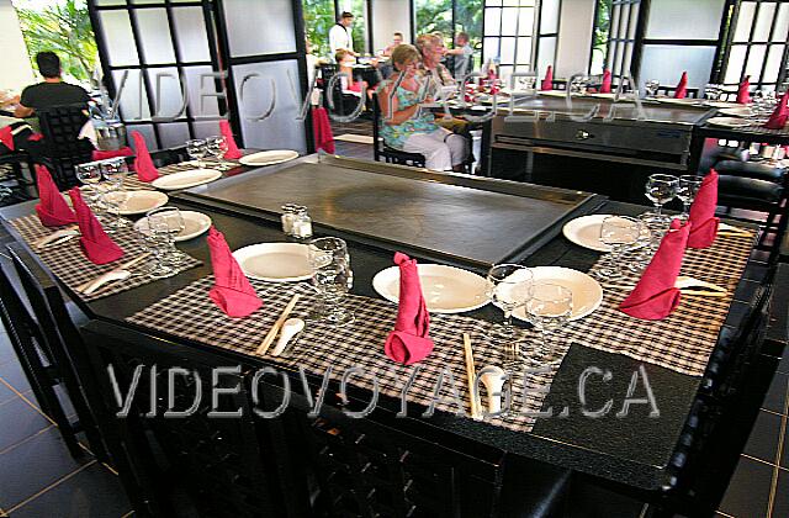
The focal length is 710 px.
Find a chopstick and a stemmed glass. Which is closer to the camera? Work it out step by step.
Chopstick: at (471, 378), depth ≈ 123.6 cm
Stemmed glass: at (509, 301), depth ≈ 141.2 cm
Comparison: 123.6 < 141.2
Closer to the camera: chopstick
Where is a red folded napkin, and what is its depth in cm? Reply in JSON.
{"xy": [409, 317], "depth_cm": 131.8}
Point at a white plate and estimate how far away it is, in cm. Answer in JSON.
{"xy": [438, 287], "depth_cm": 155.8}
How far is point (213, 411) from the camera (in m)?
1.189
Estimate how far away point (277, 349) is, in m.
1.340
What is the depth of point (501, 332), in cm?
138.9
